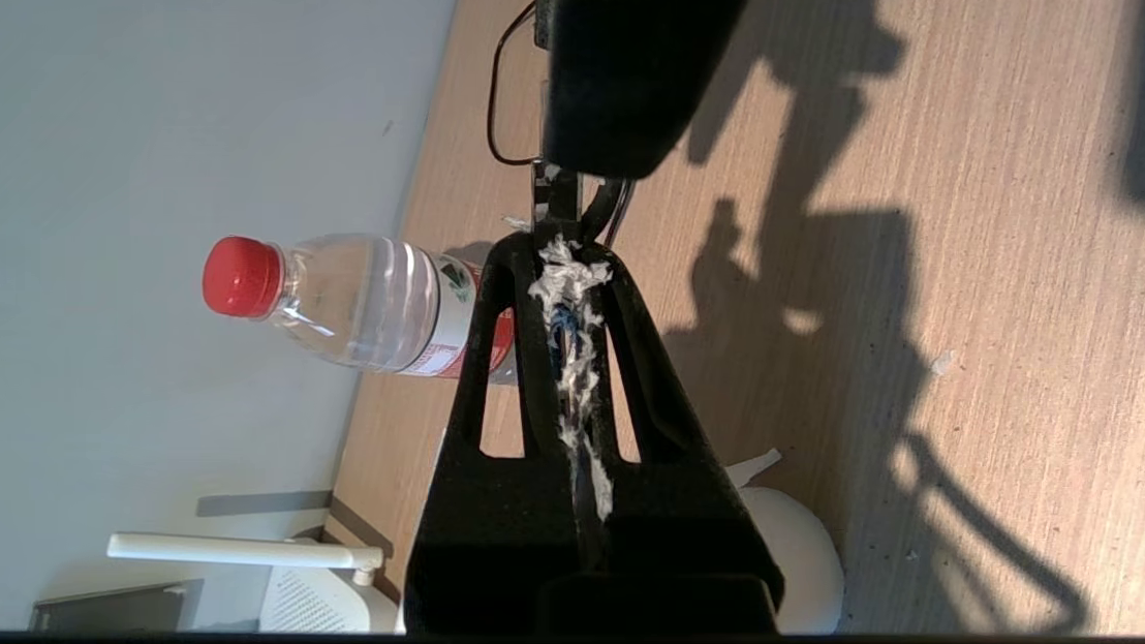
Would you mind estimating how wide the red cap at (242, 277) is?
(a) 1.9 in
(b) 1.2 in
(c) 0.8 in
(d) 2.8 in
(b) 1.2 in
Which is at a greater distance from the camera, the red cap at (242, 277) or the white router at (308, 599)?
(a) the red cap
(b) the white router
(b) the white router
